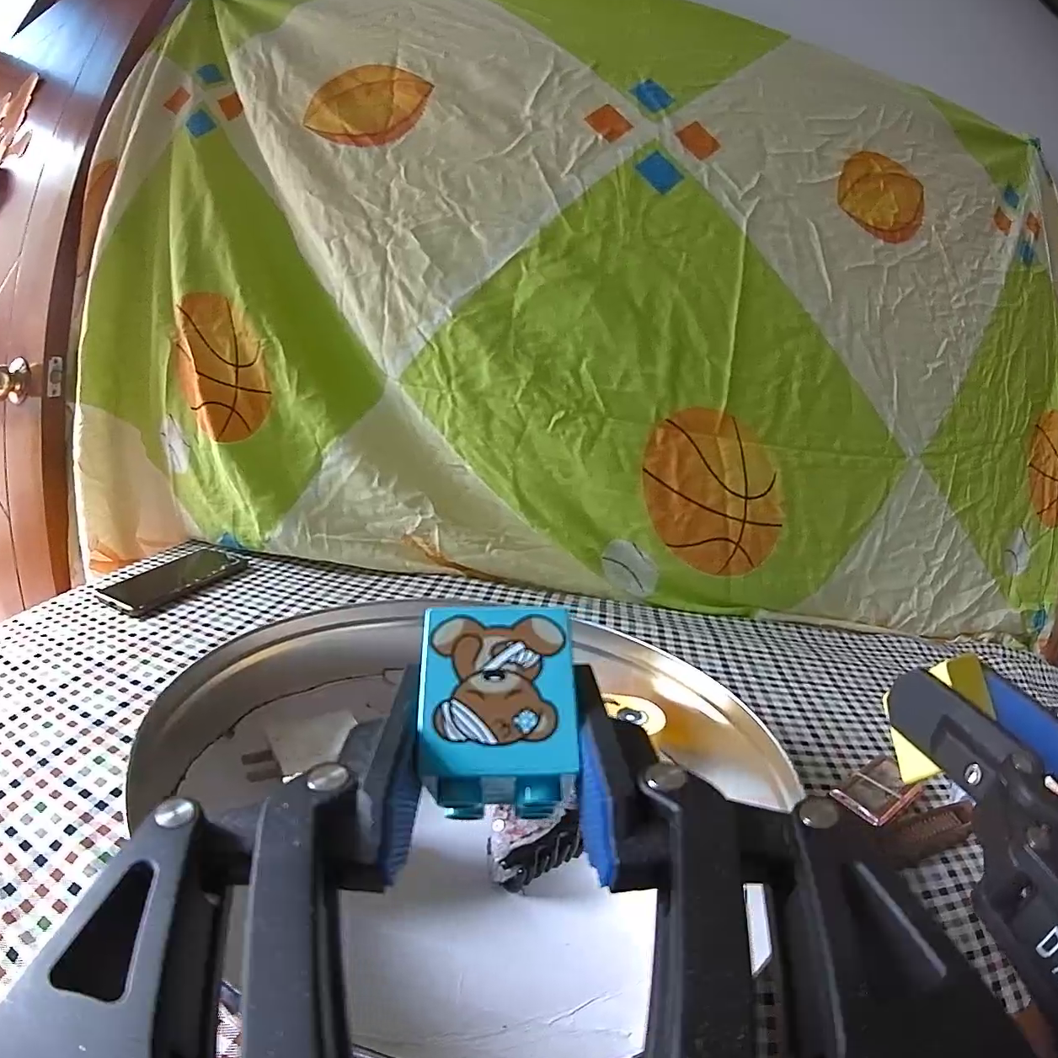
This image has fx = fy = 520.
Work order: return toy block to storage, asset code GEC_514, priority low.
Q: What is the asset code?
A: GEC_514
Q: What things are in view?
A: Gripper, bear block, round metal tray, phone, checked tablecloth, hanging sheet with sports balls, door
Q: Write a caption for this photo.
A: A gripper holds a small block with a bandaged bear picture above a round metal tray on a checked tablecloth.
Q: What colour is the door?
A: Reddish brown
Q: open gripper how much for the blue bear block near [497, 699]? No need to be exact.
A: Roughly 3 centimetres.
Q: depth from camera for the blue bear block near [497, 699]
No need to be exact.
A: It's about 10 centimetres away.
